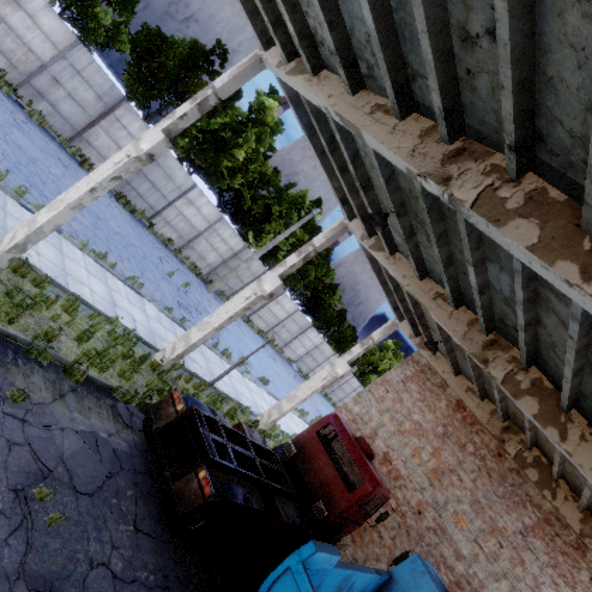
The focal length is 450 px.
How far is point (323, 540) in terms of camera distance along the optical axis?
14966mm

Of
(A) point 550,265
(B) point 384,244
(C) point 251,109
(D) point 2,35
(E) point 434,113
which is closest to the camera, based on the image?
(A) point 550,265

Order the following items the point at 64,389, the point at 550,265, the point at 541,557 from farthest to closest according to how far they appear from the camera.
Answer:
the point at 541,557, the point at 64,389, the point at 550,265

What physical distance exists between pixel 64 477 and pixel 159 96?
20.8 metres

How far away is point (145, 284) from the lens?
62.2 ft

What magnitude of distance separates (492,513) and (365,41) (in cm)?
1535

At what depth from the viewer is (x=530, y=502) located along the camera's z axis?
50.3ft

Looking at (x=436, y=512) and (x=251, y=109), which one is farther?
(x=251, y=109)

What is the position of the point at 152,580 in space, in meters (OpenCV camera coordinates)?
(-2.62, 5.17, 8.49)

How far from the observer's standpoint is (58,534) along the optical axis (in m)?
7.17

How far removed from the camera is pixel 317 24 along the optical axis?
24.2 feet

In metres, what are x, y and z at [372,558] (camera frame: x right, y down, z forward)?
(2.69, 9.19, 16.37)

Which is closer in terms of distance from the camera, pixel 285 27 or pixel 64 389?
pixel 285 27

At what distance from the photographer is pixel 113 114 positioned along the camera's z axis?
2126 cm

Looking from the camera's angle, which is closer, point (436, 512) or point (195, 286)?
point (436, 512)

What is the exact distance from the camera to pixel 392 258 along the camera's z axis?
12.9 meters

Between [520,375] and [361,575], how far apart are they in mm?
5348

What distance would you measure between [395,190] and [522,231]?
4.71m

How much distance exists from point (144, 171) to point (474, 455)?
67.5ft

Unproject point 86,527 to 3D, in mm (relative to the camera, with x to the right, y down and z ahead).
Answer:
(-3554, 3907, 7806)

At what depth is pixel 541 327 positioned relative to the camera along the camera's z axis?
8426 millimetres

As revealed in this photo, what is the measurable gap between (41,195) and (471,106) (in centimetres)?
1442

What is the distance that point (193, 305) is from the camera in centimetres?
2350
